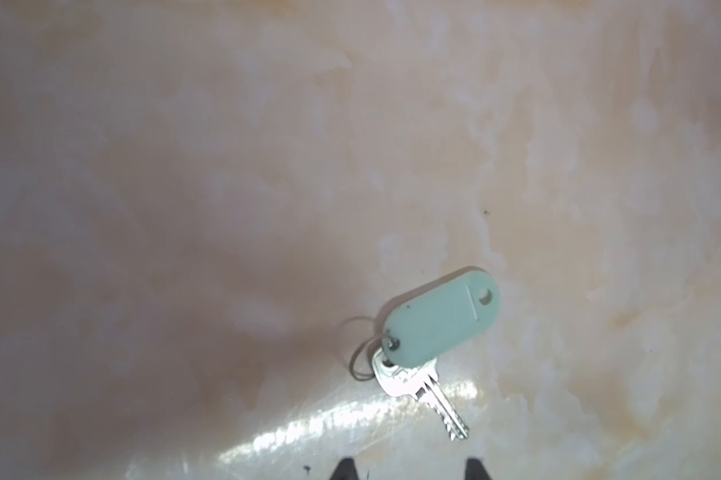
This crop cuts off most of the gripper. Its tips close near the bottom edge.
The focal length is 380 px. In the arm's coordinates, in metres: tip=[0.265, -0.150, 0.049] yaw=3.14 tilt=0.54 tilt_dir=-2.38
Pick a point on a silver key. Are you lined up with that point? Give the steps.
Silver key: at (416, 388)
Spot straight below the gripper: (361, 402)
Error right in the image ≈ 0.021 m
Error up in the image ≈ 0.001 m
Image right, in the arm's axes = (cos(yaw), sin(yaw)) = (cos(3.14), sin(3.14)) = (-1.000, 0.002)
Image up, in the arm's axes = (-sin(yaw), cos(yaw)) = (-0.002, -1.000)
Move = error right × image right + error up × image up = 0.021 × (-1.000, 0.002) + 0.001 × (-0.002, -1.000) = (-0.021, -0.001) m
Target = tip + move = (0.265, -0.150) + (-0.021, -0.001) = (0.244, -0.151) m
Distance to move = √((-0.021)² + (-0.001)²) = 0.021 m
Lined up (within 0.02 m)? 0.021 ≥ 0.02, so no
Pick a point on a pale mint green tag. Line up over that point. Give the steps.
Pale mint green tag: at (440, 321)
Spot straight below the gripper: (361, 402)
Error right in the image ≈ 0.029 m
Error up in the image ≈ 0.025 m
Image right, in the arm's axes = (cos(yaw), sin(yaw)) = (cos(3.14), sin(3.14)) = (-1.000, 0.002)
Image up, in the arm's axes = (-sin(yaw), cos(yaw)) = (-0.002, -1.000)
Move = error right × image right + error up × image up = 0.029 × (-1.000, 0.002) + 0.025 × (-0.002, -1.000) = (-0.029, -0.025) m
Target = tip + move = (0.265, -0.150) + (-0.029, -0.025) = (0.236, -0.175) m
Distance to move = √((-0.029)² + (-0.025)²) = 0.038 m
Lined up to begin with (within 0.02 m)? 0.038 ≥ 0.02, so no
